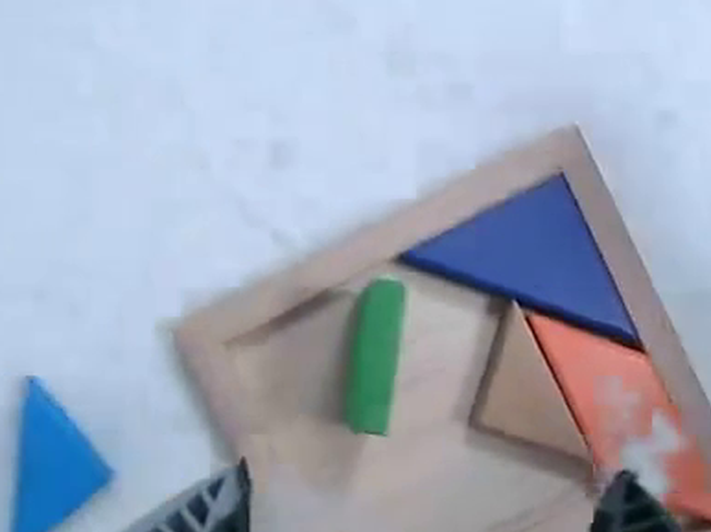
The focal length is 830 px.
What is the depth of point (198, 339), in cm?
22.2
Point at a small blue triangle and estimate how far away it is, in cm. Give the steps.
Pixel: (63, 470)
Edge pixels: (18, 467), (110, 474)
Span in pixels = √((110 − 18)² + (474 − 467)²) = 92 px
Actual span ≈ 2.3 cm
Depth = focal length × actual span ÷ span in pixels = 830 × 2.3 ÷ 92 = 20.7 cm
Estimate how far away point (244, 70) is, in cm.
22.9
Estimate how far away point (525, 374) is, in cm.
22.0
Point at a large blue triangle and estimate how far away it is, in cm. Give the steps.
Pixel: (529, 253)
Edge pixels: (519, 300), (563, 177)
Span in pixels = √((563 − 519)² + (300 − 177)²) = 131 px
Actual span ≈ 3.5 cm
Depth = focal length × actual span ÷ span in pixels = 830 × 3.5 ÷ 131 = 22.2 cm
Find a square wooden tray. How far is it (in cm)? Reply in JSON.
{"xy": [442, 529], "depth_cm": 22.7}
